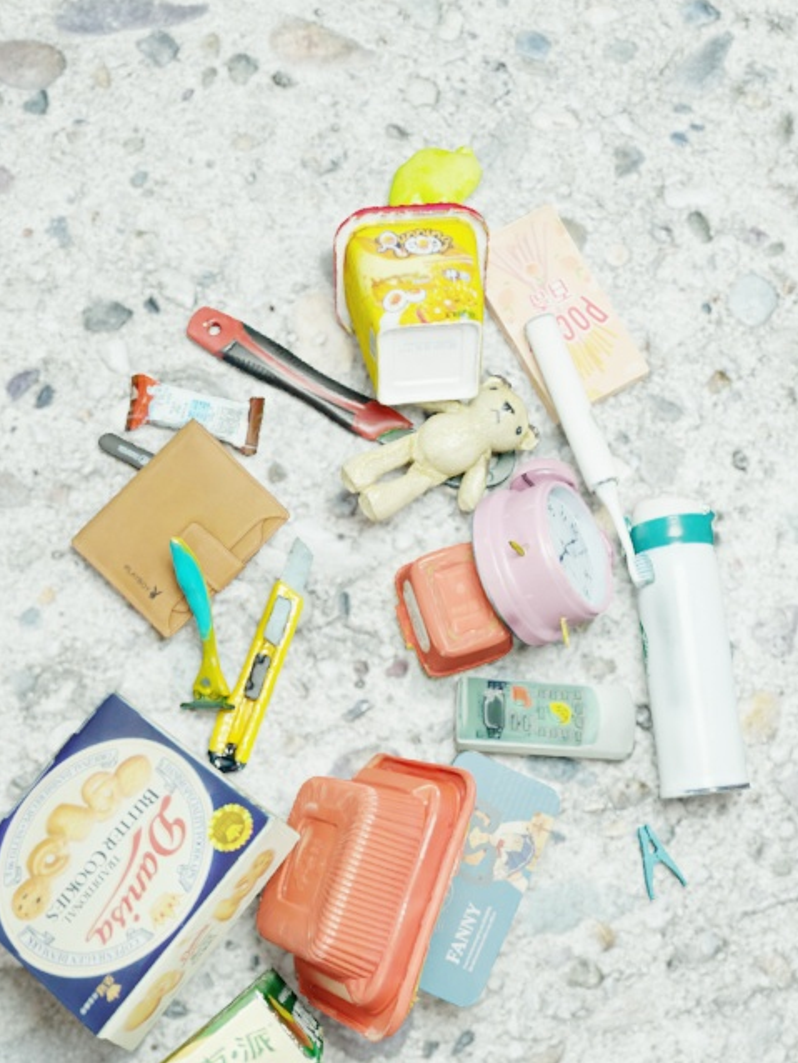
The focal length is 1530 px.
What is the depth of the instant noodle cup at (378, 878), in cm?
104.1
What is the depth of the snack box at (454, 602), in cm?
112.4
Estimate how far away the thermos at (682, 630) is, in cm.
114.5
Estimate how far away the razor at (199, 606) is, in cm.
110.5
